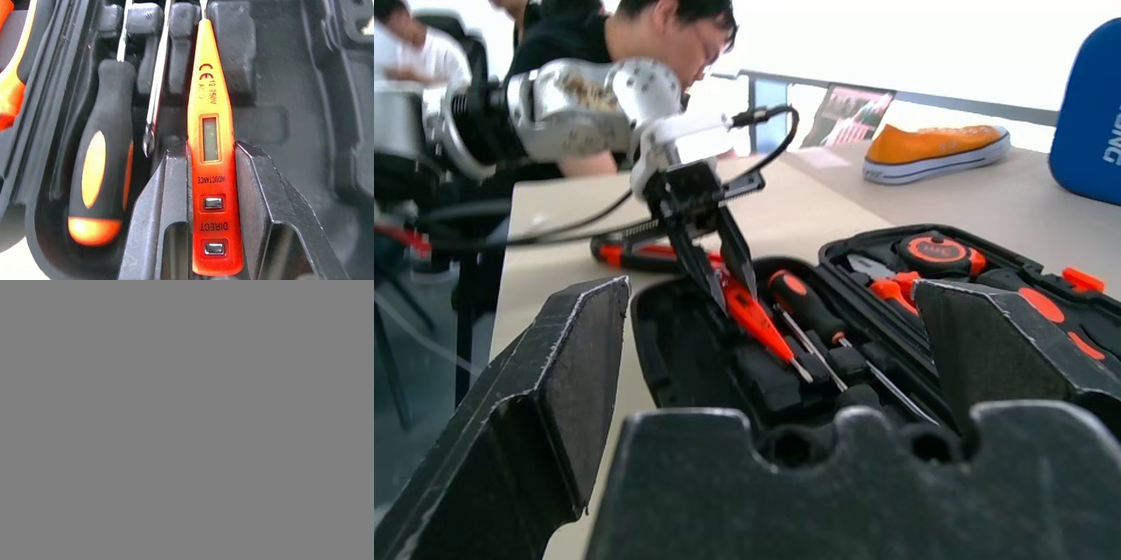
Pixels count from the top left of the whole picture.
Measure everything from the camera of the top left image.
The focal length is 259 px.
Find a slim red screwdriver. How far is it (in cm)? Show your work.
Location: (210, 175)
Opposite edges: (188, 144), (234, 142)
Size in the image = sqrt((234 - 188)**2 + (144 - 142)**2) = 46 px
Actual size ~ 1.7 cm
Distance = focal length * actual size / size in the image = 259 * 1.7 / 46 = 9.6 cm
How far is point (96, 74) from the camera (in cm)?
13.2
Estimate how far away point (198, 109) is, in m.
0.100
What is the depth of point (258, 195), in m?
0.065
